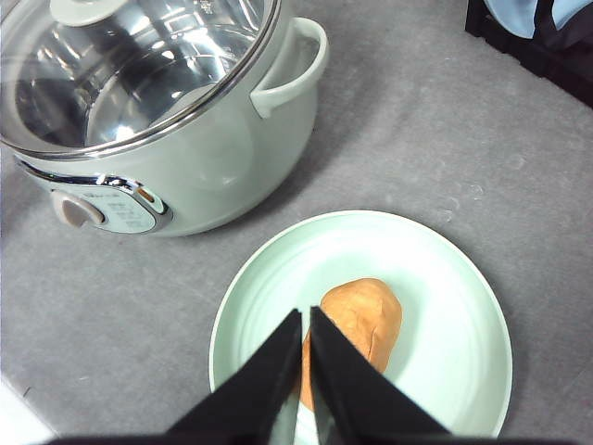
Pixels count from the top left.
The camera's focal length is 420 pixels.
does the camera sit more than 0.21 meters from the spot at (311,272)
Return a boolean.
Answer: True
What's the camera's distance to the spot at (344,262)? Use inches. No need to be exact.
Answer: That's 13 inches.
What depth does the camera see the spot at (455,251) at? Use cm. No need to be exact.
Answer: It's roughly 29 centimeters from the lens.
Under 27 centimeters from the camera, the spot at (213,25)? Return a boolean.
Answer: False
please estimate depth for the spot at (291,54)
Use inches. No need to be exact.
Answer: Its depth is about 12 inches.
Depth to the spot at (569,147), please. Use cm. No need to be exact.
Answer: 34 centimeters or so.
